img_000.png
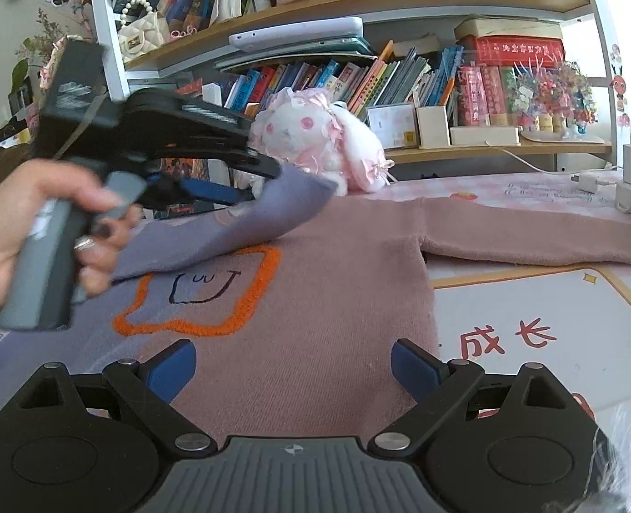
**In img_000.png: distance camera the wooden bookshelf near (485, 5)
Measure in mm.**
It's 441 mm away.

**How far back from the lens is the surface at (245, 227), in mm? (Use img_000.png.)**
The depth is 305 mm.

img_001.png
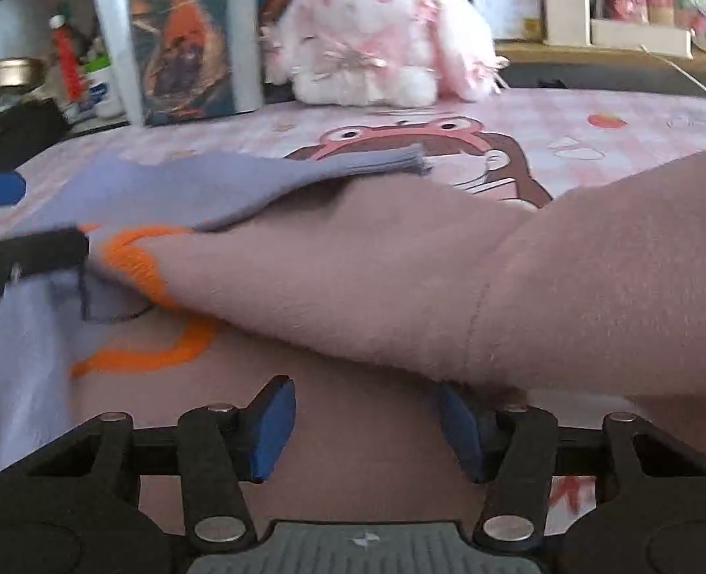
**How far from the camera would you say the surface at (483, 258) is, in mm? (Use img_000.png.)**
Estimated at 255 mm.

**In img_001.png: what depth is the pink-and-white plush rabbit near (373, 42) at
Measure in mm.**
The camera is 433 mm from the pink-and-white plush rabbit near (373, 42).

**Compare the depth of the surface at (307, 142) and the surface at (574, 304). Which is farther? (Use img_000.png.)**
Looks like the surface at (307, 142).

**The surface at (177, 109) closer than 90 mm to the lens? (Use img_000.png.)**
no

